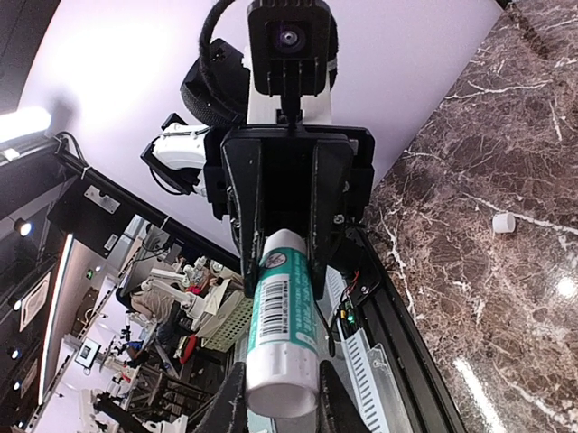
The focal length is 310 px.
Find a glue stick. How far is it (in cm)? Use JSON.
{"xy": [282, 390], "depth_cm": 7.7}
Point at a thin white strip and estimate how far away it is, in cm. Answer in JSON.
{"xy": [65, 256], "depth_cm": 410.3}
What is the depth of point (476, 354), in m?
0.267
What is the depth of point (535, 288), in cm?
24.2
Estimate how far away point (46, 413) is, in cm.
198.2
